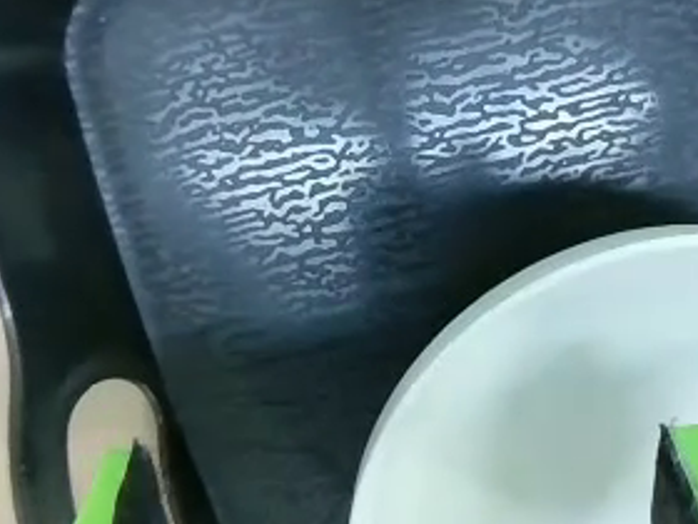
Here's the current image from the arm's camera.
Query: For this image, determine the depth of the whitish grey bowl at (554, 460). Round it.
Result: Estimated at 0.18 m.
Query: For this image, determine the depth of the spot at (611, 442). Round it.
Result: Estimated at 0.17 m.
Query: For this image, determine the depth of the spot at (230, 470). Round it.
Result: Estimated at 0.20 m.
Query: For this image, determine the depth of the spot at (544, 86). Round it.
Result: Estimated at 0.18 m.
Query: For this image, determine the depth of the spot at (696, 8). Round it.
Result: Estimated at 0.17 m.
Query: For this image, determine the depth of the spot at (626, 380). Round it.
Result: Estimated at 0.17 m.
